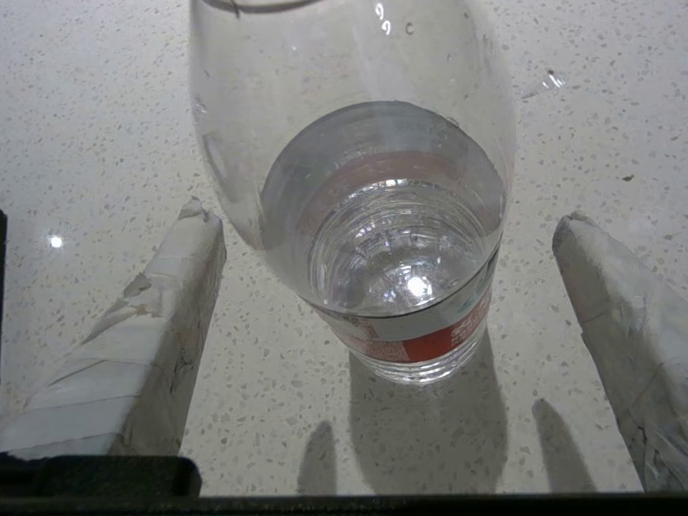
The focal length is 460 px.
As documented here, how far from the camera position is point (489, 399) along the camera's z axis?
0.200m

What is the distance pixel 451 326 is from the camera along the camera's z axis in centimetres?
12.5

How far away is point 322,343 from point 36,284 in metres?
0.180

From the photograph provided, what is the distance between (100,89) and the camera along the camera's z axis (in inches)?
13.04

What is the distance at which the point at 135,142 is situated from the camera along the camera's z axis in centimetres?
30.4

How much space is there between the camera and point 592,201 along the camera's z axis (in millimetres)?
225

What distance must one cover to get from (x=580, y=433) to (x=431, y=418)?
0.061 metres

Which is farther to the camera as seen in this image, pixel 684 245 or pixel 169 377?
pixel 684 245

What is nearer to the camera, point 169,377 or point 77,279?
point 169,377

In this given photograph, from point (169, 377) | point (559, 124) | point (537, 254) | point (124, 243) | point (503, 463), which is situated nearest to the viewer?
point (169, 377)

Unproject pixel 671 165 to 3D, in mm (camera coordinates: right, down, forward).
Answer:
(162, -46, 224)

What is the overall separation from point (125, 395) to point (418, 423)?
156 millimetres

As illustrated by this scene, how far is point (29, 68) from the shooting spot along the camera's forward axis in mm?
357

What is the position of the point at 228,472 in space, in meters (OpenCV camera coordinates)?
(-0.053, 0.098, 0.211)

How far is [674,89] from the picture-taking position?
0.240 m

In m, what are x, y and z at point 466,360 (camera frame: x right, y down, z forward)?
(0.054, 0.045, 0.204)

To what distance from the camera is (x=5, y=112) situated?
342 mm

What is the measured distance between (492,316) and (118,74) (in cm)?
30.5

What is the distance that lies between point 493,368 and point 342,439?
2.93 inches

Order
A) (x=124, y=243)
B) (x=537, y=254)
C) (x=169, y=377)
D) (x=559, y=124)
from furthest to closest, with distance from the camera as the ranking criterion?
(x=124, y=243)
(x=559, y=124)
(x=537, y=254)
(x=169, y=377)

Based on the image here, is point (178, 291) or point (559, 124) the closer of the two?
point (178, 291)

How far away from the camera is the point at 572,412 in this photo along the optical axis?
0.192 metres

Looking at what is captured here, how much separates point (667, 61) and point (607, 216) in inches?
4.06
